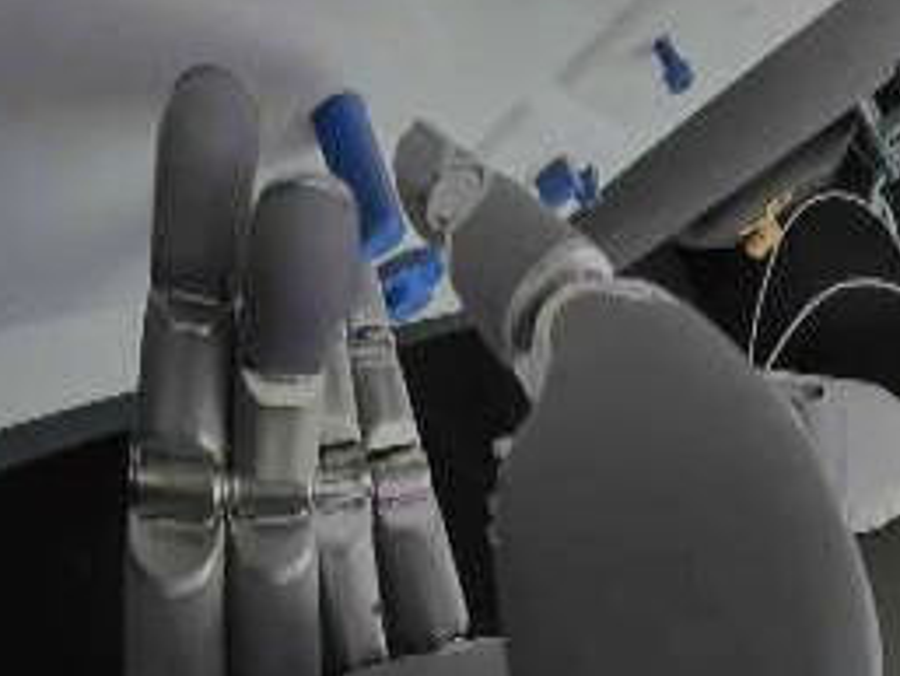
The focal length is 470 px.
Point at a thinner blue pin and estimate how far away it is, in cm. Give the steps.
Position in the image: (344, 131)
Endpoints: (332, 100), (391, 246)
Size in pixels = sqrt((391 - 332)^2 + (246 - 100)^2) = 157 px
Real size: about 3.9 cm
Depth = focal length * real size / size in pixels = 470 * 3.9 / 157 = 11.7 cm
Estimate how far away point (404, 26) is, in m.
0.125
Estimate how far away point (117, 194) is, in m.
0.116
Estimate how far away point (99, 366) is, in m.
0.185
